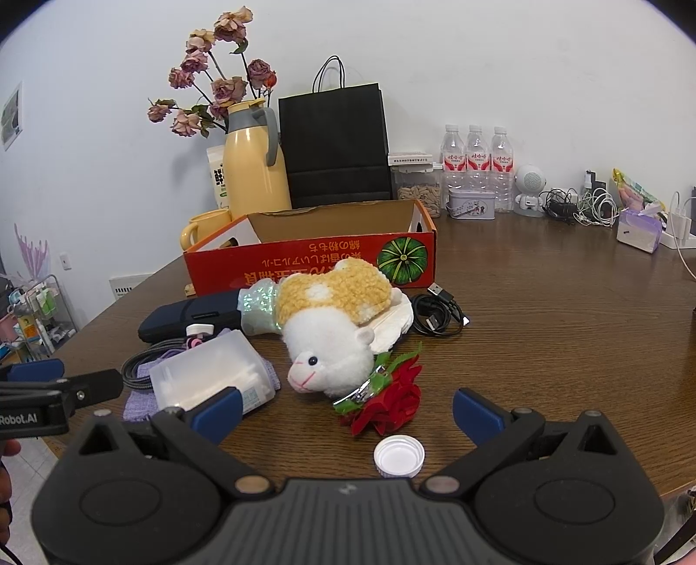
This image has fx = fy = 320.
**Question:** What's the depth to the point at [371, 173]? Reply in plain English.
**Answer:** Depth: 69.5 centimeters.

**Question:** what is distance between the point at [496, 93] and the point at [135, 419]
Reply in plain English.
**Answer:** ~95.3 centimeters

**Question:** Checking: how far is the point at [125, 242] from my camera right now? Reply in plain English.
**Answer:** About 105.7 centimeters.

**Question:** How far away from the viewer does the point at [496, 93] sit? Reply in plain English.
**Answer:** The point at [496, 93] sits about 62.5 centimeters away.

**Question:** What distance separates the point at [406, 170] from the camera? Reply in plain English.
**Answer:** It's about 65.2 centimeters away.

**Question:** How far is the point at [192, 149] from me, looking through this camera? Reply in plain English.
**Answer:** Around 84.0 centimeters.

